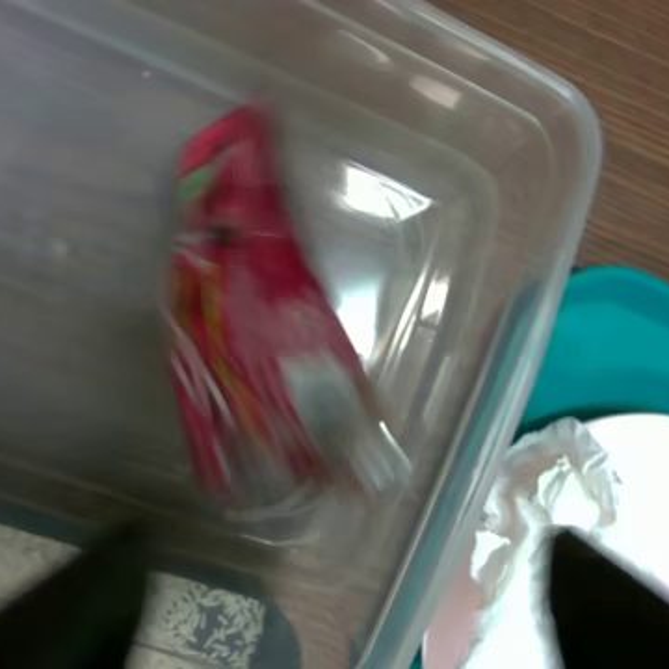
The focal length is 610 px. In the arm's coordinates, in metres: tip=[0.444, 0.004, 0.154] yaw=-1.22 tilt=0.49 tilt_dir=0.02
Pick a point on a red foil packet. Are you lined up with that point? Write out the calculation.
Red foil packet: pixel (249, 318)
Spot straight below the gripper: (287, 426)
Error right in the picture ≈ -0.015 m
Error up in the picture ≈ 0.041 m
Picture right, in the arm's axes = (cos(yaw), sin(yaw)) = (cos(-1.22), sin(-1.22)) = (0.344, -0.939)
Picture up, in the arm's axes = (-sin(yaw), cos(yaw)) = (0.939, 0.344)
Move = error right × picture right + error up × picture up = -0.015 × (0.344, -0.939) + 0.041 × (0.939, 0.344) = (0.033, 0.028) m
Goal = tip + move = (0.444, 0.004) + (0.033, 0.028) = (0.477, 0.032) m
Length of the move = √(0.033² + 0.028²) = 0.043 m
Lined up (within 0.02 m)? 0.043 ≥ 0.02, so no
